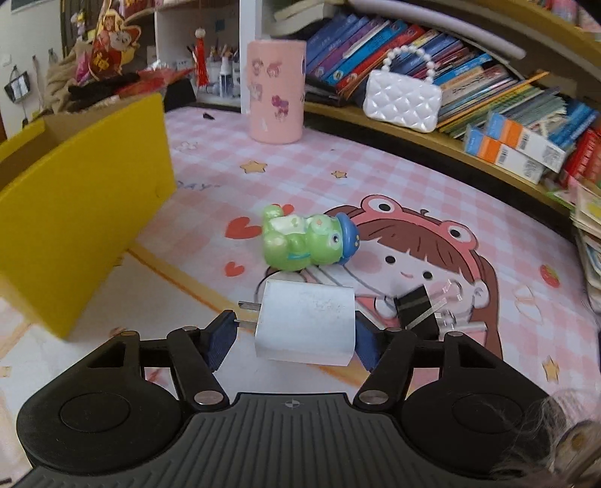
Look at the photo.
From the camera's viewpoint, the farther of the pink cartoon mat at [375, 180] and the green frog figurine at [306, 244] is the pink cartoon mat.
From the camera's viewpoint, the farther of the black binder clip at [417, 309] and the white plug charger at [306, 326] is the black binder clip.
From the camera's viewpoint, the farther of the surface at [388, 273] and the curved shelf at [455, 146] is the curved shelf at [455, 146].
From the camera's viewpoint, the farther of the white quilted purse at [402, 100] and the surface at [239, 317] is the white quilted purse at [402, 100].
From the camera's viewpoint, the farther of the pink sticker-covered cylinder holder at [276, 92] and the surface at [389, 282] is the pink sticker-covered cylinder holder at [276, 92].
